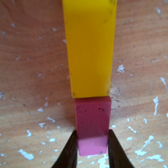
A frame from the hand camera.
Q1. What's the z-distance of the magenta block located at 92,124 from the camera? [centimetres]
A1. 7.9

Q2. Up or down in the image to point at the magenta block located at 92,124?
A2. up

